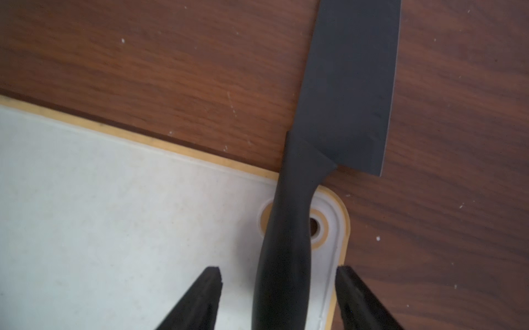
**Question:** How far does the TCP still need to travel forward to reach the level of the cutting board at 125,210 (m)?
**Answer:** 0.025

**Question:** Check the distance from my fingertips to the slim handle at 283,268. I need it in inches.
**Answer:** 0.6

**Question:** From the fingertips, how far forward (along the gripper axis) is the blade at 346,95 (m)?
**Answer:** 0.079

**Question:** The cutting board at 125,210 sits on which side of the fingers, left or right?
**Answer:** left

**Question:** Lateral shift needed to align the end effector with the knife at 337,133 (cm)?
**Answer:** 4.7 right

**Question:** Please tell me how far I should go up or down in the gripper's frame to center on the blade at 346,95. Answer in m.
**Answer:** 0.070 up

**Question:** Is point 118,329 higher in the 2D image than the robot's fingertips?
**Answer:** no

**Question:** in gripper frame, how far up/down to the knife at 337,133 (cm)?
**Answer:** 4.8 up

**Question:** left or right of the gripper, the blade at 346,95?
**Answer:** right

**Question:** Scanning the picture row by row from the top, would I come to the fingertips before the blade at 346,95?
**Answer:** no

